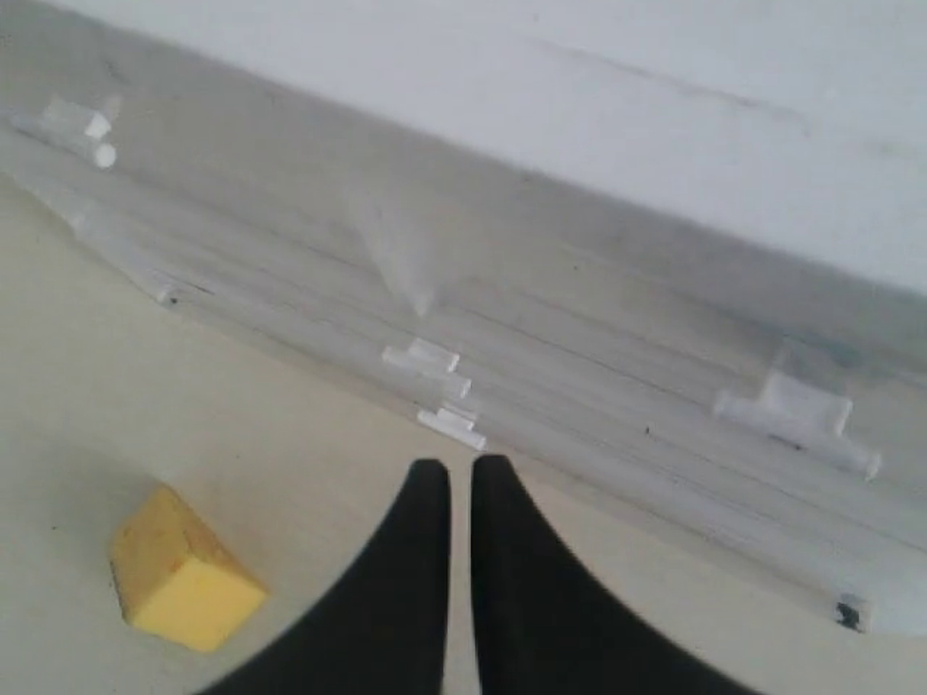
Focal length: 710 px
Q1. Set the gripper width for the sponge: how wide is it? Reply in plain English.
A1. 70 millimeters wide.

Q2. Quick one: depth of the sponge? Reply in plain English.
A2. 267 millimeters or so.

